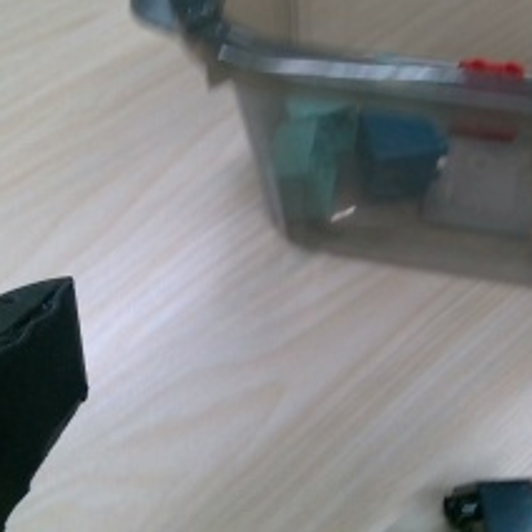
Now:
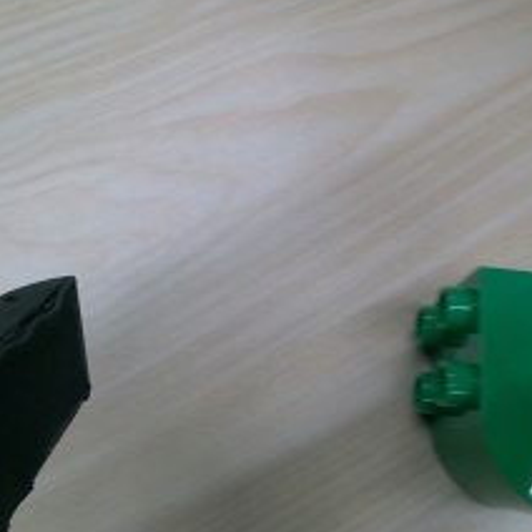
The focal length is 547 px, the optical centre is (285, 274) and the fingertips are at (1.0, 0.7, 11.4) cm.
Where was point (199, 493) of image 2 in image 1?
out of view
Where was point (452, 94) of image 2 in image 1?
[321, 378]
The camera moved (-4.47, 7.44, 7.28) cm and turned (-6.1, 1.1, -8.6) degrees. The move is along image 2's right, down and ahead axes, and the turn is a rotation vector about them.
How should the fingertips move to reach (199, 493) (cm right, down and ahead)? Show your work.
Same point in image 1: out of view, so can't triangulate
Depth by eye ≈ 12.4 cm
Right of the camera = (x - centre x) * depth / focal length = (199 - 285) * 12.4 / 547 = -1.9 cm
Down from the camera = (y - centre y) * depth / focal length = (493 - 274) * 12.4 / 547 = 5.0 cm
From the fingertips = (right, down, depth) - fingertips = (-1.9, 5.0, 12.4) - (1.0, 0.7, 11.4) = (-2.9, 4.3, 1.0) cm
Is that point where the fingertips would close? no
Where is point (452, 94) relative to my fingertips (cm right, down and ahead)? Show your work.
Same point in image 1: (321, 378)
Lens distortion: small
With the camera's turn undone = (321, 378) rotated by (6.1, -1.1, 8.6) degrees = (299, 322)
Disparity in y = 322 - 94 = 228 px
Pixels from centre = 322 - 274 = 48 px
Depth = (focal length * move down - pixels from centre * move ahead) / disparity = (547 * 7.44 - 48 * 7.28) / 228 = (4069.68 - 349.44) / 228 = 3720.24 / 228 = 16.3 cm
Right of the camera = (x - centre x) * depth / focal length = (452 - 285) * 16.3 / 547 = 5.0 cm
Down from the camera = (y - centre y) * depth / focal length = (94 - 274) * 16.3 / 547 = -5.4 cm
From the fingertips = (right, down, depth) - fingertips = (5.0, -5.4, 16.3) - (1.0, 0.7, 11.4) = (4.0, -6.1, 4.9) cm
Is that point where the fingertips would close? no
